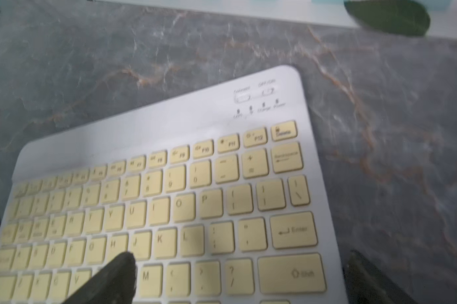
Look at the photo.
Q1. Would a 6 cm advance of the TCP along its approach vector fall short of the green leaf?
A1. Yes

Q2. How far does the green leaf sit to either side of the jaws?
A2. Right by 10.6 cm

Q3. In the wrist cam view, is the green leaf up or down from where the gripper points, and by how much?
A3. Up by 9.4 cm

